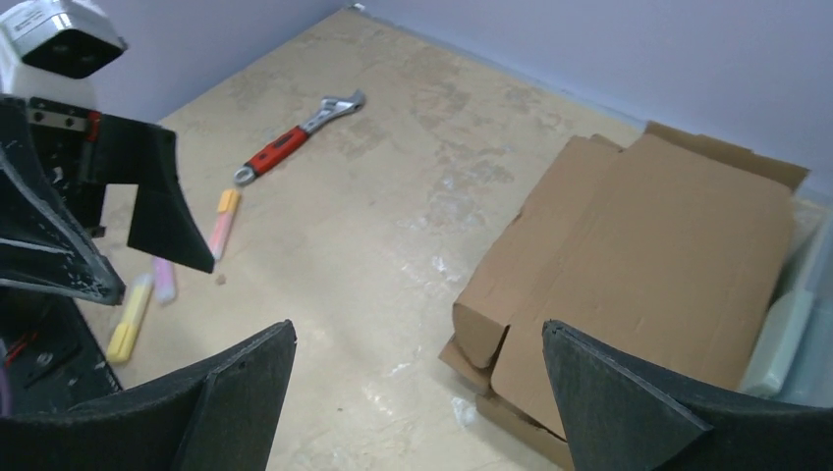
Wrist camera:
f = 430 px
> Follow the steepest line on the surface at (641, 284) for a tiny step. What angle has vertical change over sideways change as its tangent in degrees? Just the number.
3
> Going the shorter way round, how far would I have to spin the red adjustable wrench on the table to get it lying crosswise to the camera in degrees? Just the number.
43
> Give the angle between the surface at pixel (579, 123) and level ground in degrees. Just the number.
0
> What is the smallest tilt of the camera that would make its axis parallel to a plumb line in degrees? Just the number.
36
